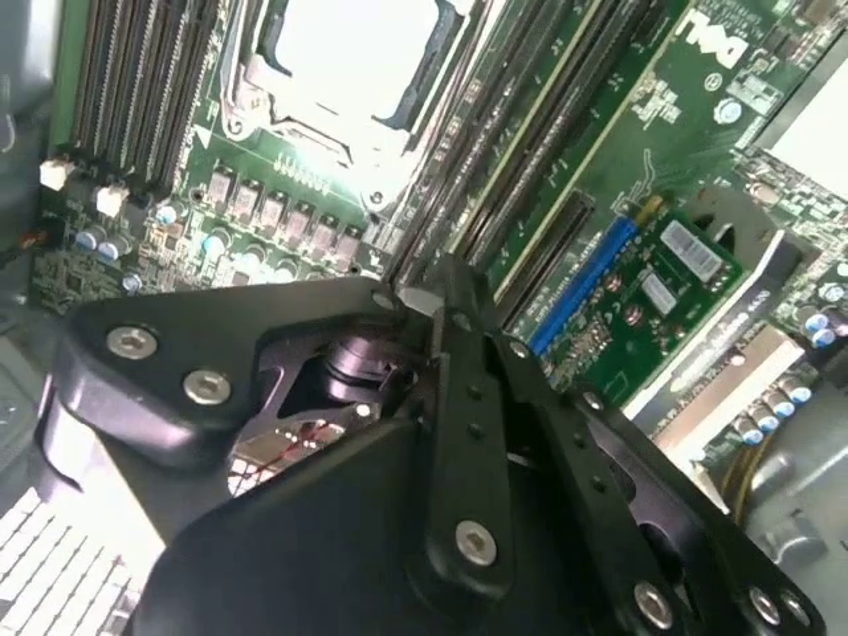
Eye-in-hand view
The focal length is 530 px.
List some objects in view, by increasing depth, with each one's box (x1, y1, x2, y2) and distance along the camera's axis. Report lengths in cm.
black RAM slot: [465, 0, 649, 269]; 16.6 cm
black RAM slot: [401, 0, 572, 284]; 16.8 cm
black RAM slot: [76, 0, 117, 156]; 17.1 cm
black RAM slot: [105, 0, 152, 167]; 17.4 cm
black RAM slot: [132, 0, 187, 174]; 17.8 cm
white plastic connector: [40, 159, 73, 192]; 18.1 cm
white plastic connector: [95, 184, 129, 219]; 18.5 cm
black RAM slot: [154, 0, 219, 193]; 19.0 cm
green computer motherboard: [30, 0, 848, 416]; 19.0 cm
cylindrical capacitor: [823, 307, 848, 338]; 20.4 cm
cylindrical capacitor: [76, 225, 107, 250]; 20.4 cm
cylindrical capacitor: [796, 305, 828, 335]; 20.5 cm
cylindrical capacitor: [98, 236, 132, 261]; 20.6 cm
cylindrical capacitor: [201, 227, 232, 260]; 20.7 cm
cylindrical capacitor: [274, 258, 298, 284]; 21.0 cm
black RAM slot: [496, 192, 595, 331]; 21.2 cm
cylindrical capacitor: [778, 375, 812, 404]; 22.2 cm
cylindrical capacitor: [762, 391, 795, 419]; 22.6 cm
cylindrical capacitor: [747, 404, 780, 433]; 23.1 cm
cylindrical capacitor: [731, 415, 765, 445]; 23.7 cm

